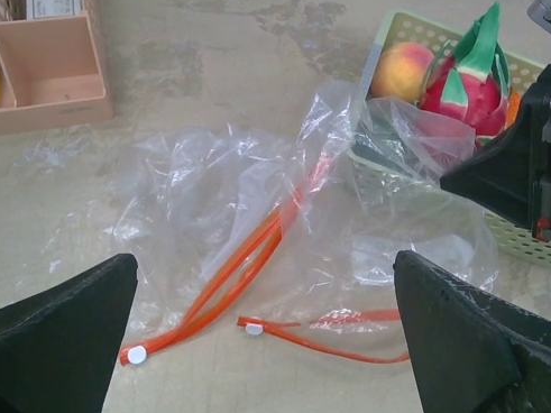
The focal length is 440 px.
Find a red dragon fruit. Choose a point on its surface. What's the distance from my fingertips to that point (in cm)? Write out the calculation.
Where the fingertips would meet: pixel (264, 260), depth ≈ 14.8 cm
Red dragon fruit: pixel (468, 81), depth ≈ 42.2 cm
Ahead = object depth − fingertip depth = 42.2 − 14.8 = 27.4 cm
Right of the fingertips ≈ 18.3 cm
Down from the fingertips ≈ -12.7 cm
Distance = √(ahead² + right² + down²) = √(27.4² + 18.3² + (-12.7)²) = 35.3 cm
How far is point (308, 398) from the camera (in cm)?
39.7
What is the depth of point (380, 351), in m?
0.423
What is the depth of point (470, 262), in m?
0.441
